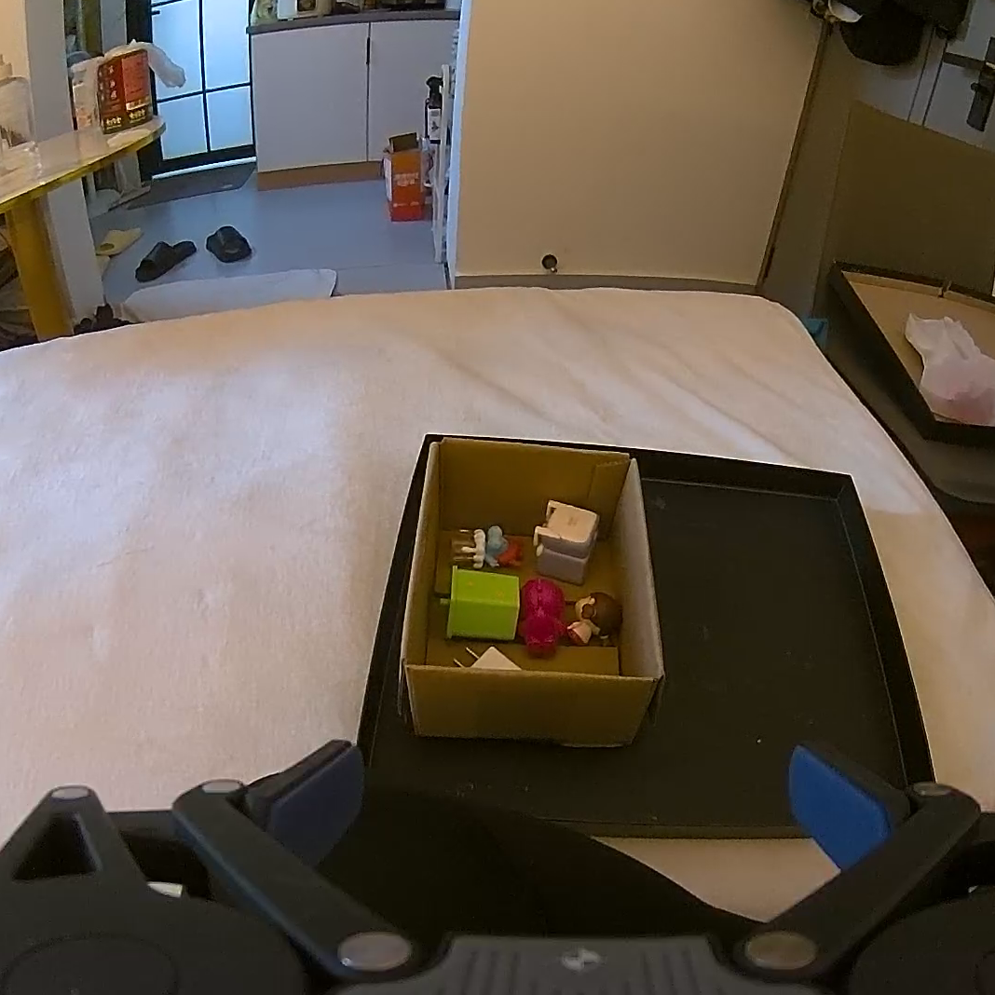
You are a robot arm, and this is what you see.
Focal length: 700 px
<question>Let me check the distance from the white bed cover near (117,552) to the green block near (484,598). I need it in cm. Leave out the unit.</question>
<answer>34</answer>
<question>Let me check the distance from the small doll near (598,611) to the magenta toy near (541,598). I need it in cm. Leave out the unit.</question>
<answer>4</answer>
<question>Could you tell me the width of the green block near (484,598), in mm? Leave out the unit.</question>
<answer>44</answer>
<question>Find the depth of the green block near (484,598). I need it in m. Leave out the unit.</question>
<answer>0.45</answer>
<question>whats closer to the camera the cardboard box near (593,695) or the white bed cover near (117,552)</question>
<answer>cardboard box</answer>
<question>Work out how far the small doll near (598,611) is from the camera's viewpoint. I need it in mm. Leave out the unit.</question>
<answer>476</answer>
